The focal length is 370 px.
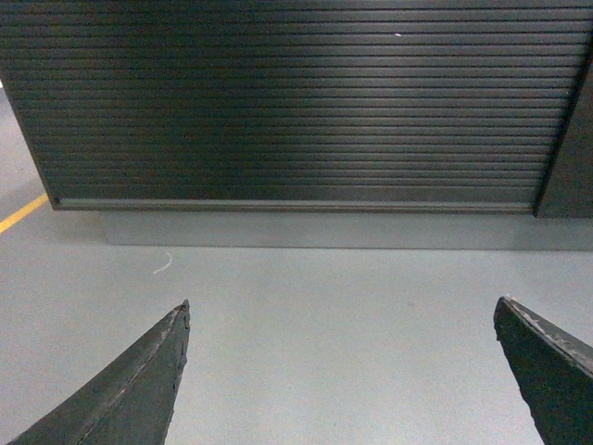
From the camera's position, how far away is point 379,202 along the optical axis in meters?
0.99

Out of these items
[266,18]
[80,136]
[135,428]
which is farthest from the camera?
[80,136]

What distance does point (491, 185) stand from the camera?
960 millimetres

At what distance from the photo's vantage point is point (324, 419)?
27.00 inches

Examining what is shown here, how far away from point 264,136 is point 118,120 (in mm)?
365

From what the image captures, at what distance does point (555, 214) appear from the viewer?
3.255 ft

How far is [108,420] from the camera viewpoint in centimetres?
6.5

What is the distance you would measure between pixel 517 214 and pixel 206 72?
90.0 cm

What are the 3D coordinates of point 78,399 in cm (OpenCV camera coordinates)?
(-4.1, 3.1, 6.7)

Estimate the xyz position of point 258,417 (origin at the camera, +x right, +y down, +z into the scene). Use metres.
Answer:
(-0.083, 0.349, 0.687)

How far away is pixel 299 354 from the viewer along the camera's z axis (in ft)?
2.66

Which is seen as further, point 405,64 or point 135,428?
point 405,64

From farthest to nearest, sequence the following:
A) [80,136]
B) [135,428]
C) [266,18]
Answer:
[80,136] → [266,18] → [135,428]

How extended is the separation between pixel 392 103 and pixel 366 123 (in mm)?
74

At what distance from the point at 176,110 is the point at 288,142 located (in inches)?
11.03

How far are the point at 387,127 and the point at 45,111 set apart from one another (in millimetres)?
843

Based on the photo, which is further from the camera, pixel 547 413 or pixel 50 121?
pixel 50 121

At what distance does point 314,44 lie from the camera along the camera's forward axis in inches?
31.88

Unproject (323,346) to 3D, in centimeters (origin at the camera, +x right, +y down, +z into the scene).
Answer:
(4.5, 26.0, 82.9)

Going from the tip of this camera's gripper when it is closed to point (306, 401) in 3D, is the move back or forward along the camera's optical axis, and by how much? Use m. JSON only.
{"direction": "forward", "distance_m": 0.614}

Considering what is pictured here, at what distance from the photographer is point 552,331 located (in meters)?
0.09

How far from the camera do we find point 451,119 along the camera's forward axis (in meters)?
0.88

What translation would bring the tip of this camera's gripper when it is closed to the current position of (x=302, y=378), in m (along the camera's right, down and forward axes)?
(-0.012, 0.282, 0.657)

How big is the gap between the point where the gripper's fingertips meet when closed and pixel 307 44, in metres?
0.83

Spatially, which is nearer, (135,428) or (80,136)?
(135,428)

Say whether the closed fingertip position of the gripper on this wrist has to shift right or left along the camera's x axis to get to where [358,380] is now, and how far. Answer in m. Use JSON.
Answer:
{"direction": "right", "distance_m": 0.101}

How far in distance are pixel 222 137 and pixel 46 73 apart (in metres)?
0.43
